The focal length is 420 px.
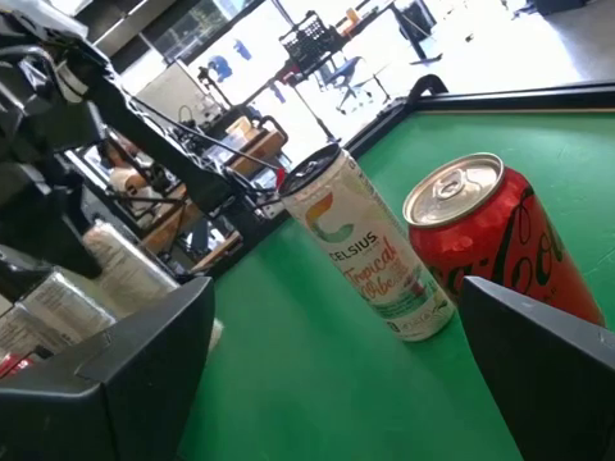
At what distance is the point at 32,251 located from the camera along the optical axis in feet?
1.04

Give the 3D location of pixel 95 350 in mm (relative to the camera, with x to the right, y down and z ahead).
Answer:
(-34, 19, 67)

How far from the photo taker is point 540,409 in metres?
0.08

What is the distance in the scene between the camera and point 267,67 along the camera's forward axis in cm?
362.0

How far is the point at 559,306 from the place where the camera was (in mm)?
198

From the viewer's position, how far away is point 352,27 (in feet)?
11.81

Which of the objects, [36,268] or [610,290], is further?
[36,268]

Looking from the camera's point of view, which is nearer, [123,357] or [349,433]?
[123,357]

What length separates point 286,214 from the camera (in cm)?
77.4

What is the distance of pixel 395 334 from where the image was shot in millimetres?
356

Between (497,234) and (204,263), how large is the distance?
677 millimetres

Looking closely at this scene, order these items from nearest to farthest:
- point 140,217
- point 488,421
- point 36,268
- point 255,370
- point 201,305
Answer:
point 201,305 → point 488,421 → point 255,370 → point 36,268 → point 140,217

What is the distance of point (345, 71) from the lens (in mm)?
3633

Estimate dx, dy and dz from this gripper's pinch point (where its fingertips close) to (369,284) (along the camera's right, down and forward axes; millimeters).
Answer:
(34, 21, 194)

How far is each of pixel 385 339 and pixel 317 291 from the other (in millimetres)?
153

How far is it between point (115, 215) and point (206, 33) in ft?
7.88

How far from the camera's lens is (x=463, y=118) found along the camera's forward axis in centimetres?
61.3

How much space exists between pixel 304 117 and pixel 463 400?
3.52 m

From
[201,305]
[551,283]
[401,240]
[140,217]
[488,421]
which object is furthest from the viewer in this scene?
[140,217]

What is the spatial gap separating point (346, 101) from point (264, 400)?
3558 millimetres

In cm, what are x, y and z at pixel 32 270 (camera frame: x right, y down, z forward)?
(-46.6, 6.8, 70.2)

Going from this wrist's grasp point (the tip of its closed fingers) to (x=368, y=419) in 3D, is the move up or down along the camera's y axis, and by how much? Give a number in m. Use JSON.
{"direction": "down", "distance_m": 0.121}

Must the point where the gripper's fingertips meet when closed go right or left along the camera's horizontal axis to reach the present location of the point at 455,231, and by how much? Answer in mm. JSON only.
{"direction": "right", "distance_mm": 58}

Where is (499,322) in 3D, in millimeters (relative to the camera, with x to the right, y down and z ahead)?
(41, 20, 88)

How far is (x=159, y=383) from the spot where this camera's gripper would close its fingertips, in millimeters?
52

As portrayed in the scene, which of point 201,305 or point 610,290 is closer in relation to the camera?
point 201,305

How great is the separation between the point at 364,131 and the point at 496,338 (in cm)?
74.4
